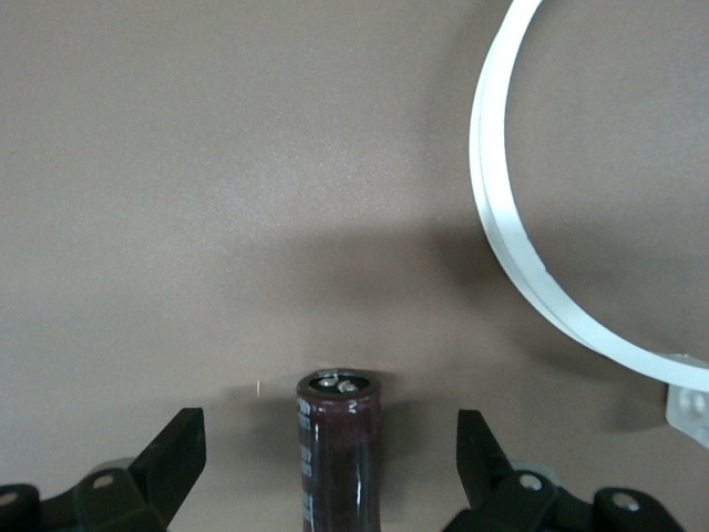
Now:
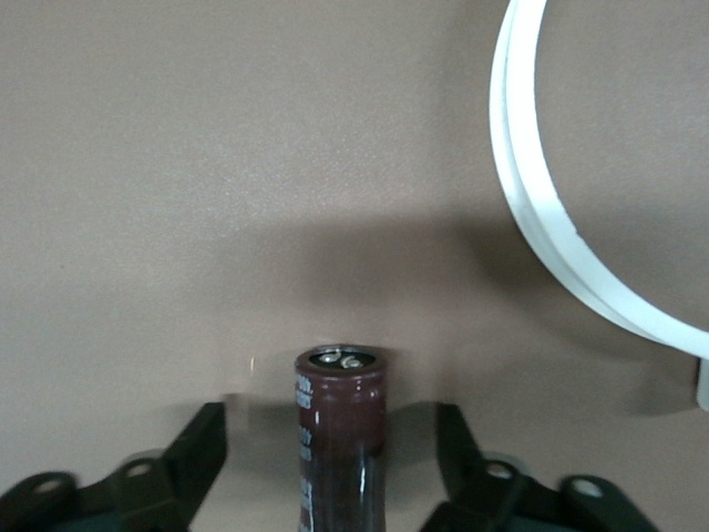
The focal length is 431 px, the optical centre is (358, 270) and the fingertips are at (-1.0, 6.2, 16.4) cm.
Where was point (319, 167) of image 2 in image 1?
[315, 183]
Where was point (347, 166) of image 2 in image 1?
[340, 181]
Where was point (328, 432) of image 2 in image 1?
[326, 451]
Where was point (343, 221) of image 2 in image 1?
[337, 236]
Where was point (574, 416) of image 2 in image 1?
[555, 432]
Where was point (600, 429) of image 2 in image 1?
[580, 444]
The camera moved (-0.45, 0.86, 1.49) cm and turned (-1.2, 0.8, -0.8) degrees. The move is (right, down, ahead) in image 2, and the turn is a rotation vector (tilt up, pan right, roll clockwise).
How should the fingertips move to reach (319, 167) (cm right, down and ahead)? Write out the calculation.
Same point in image 1: (315, 183)
Lens distortion: small
Without the rotation = (315, 183) rotated by (1.2, -0.8, 0.8) degrees = (310, 173)
Disparity in x = 310 - 319 = -9 px, too small to triangulate
Depth by eye ≈ 14.6 cm
Right of the camera = (x - centre x) × depth / focal length = (319 - 358) × 14.6 / 431 = -1.3 cm
Down from the camera = (y - centre y) × depth / focal length = (167 - 270) × 14.6 / 431 = -3.5 cm
Offset = (right, down, depth) - fingertips = (-1.3, -3.5, 14.6) - (-1.0, 6.2, 16.4) = (-0.3, -9.7, -1.8) cm
Between the fingers? no
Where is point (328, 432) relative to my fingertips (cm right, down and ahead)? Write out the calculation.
Same point in image 1: (326, 451)
Lens distortion: small
Without the rotation = (326, 451) rotated by (1.2, -0.8, 0.8) degrees = (318, 440)
Disparity in x = 318 - 328 = -10 px
Pixels from centre = 318 - 358 = -40 px
Depth = (focal length × move right - pixels from centre × move ahead) / disparity = (431 × (-0.45) - (-40) × 1.49) / (-10) = (-193.95 - (-59.6)) / (-10) = -134.35 / (-10) = 13.4 cm
Right of the camera = (x - centre x) × depth / focal length = (328 - 358) × 13.4 / 431 = -0.9 cm
Down from the camera = (y - centre y) × depth / focal length = (432 - 270) × 13.4 / 431 = 5.0 cm
Offset = (right, down, depth) - fingertips = (-0.9, 5.0, 13.4) - (-1.0, 6.2, 16.4) = (0.1, -1.2, -3.0) cm
Between the fingers? maybe
